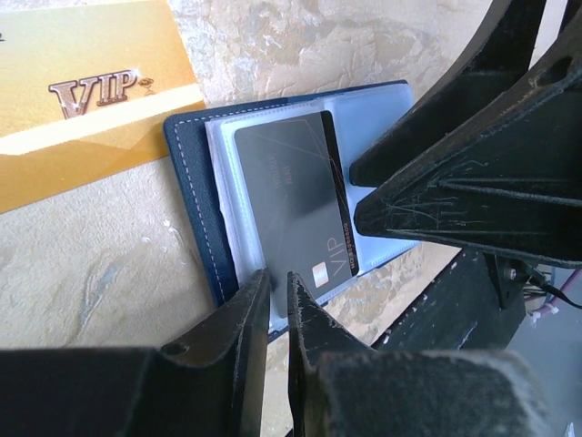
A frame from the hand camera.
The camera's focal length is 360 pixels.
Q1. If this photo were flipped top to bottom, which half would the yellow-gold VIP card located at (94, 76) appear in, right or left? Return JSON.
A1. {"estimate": "left"}

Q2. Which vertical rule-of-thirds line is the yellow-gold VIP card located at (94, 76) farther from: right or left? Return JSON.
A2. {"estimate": "right"}

